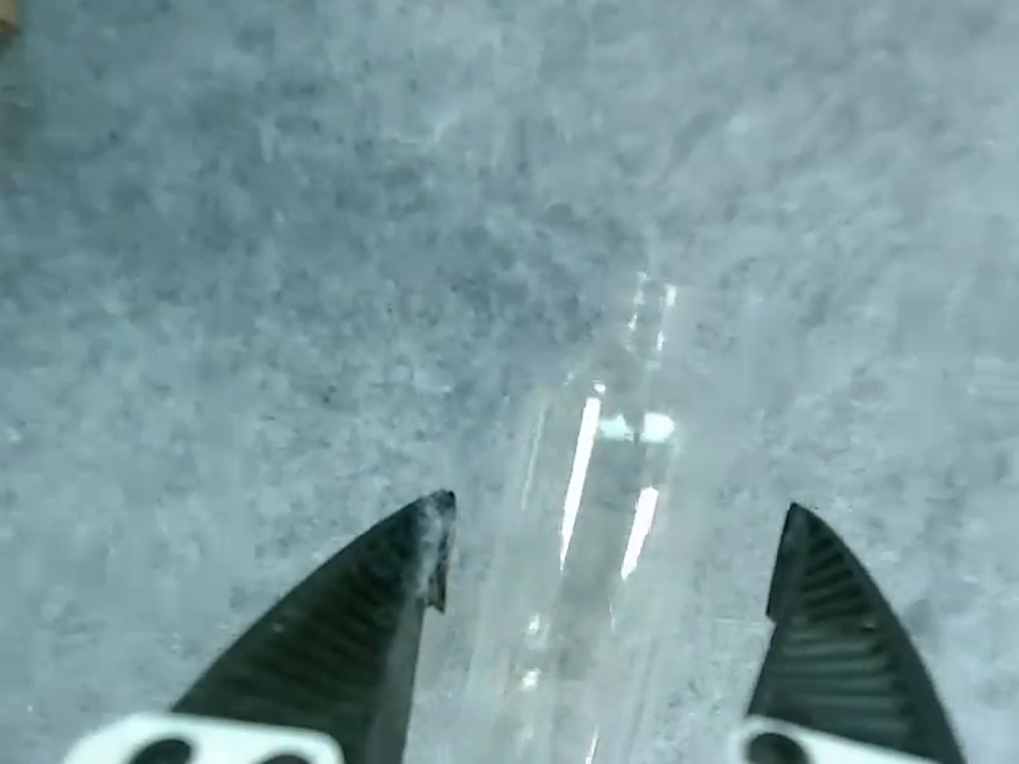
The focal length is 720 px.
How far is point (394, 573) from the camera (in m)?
0.103
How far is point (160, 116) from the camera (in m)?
0.146
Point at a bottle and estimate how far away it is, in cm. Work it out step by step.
Pixel: (585, 584)
Edges: (507, 507), (696, 549)
Span in the image = sqrt((696 - 507)^2 + (549 - 507)^2) = 194 px
True span ≈ 4.8 cm
Distance from the camera = focal length * true span / span in the image = 720 * 4.8 / 194 = 17.8 cm
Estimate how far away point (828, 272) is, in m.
0.160
